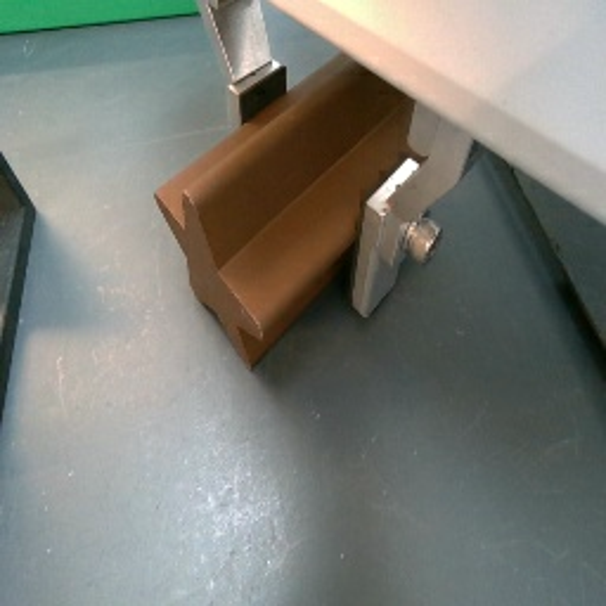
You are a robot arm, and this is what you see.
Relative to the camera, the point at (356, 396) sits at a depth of 12.6 cm.
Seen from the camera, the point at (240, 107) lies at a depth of 14.0 cm.
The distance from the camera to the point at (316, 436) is 12.0 cm.
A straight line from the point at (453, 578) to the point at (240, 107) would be 13.7 cm long.
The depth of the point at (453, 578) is 10.4 cm.
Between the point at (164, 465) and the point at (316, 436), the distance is 4.9 cm.
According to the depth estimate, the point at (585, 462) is 11.7 cm from the camera.
